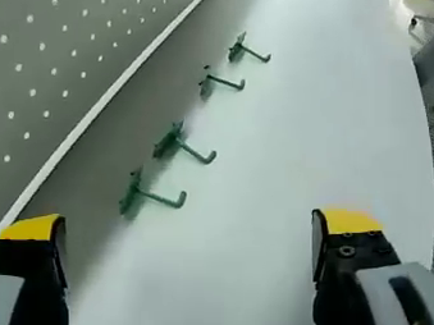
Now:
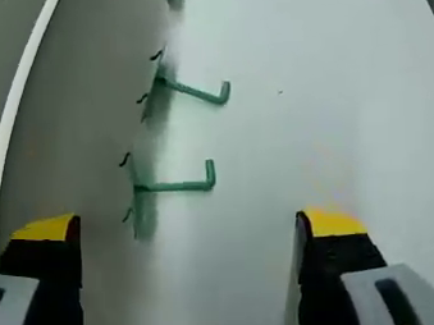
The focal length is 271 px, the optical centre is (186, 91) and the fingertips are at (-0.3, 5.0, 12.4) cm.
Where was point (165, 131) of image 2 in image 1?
[165, 168]
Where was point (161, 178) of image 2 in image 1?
[152, 190]
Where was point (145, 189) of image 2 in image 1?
[140, 193]
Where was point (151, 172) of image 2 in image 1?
[147, 186]
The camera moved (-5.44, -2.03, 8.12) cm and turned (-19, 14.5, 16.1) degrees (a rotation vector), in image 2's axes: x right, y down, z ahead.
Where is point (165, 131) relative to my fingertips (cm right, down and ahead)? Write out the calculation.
Match in image 1: (165, 168)
Lens distortion: small
With the camera's turn undone = (165, 168) rotated by (19, -14.5, -16.1) degrees = (106, 91)
Disparity in x = 106 - 165 = -59 px
Pixels from centre = 106 - 186 = -80 px
Depth = (focal length · move right - pixels from centre · move ahead) / disparity = (271 · (-5.44) - (-80) · 8.12) / (-59) = (-1474.24 - (-649.6)) / (-59) = -824.64 / (-59) = 14.0 cm
Right of the camera = (x - centre x) · depth / focal length = (165 - 186) · 14.0 / 271 = -1.1 cm
Down from the camera = (y - centre y) · depth / focal length = (131 - 91) · 14.0 / 271 = 2.1 cm
Offset = (right, down, depth) - fingertips = (-1.1, 2.1, 14.0) - (-0.3, 5.0, 12.4) = (-0.8, -2.9, 1.6) cm
Is that point where the fingertips would close? no
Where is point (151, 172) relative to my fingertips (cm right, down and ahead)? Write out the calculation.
Match in image 1: (147, 186)
Lens distortion: too large to triangulate
Depth ≈ 13.2 cm
Right of the camera ≈ -1.7 cm
Down from the camera ≈ 4.1 cm
Offset = (right, down, depth) - fingertips = (-1.7, 4.1, 13.2) - (-0.3, 5.0, 12.4) = (-1.4, -0.9, 0.8) cm
Is that point where the fingertips would close? maybe
